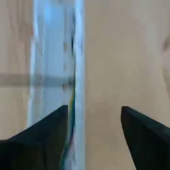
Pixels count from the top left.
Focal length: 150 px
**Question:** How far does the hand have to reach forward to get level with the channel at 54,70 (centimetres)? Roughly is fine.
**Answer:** 9 cm

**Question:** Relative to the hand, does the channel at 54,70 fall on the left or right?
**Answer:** left

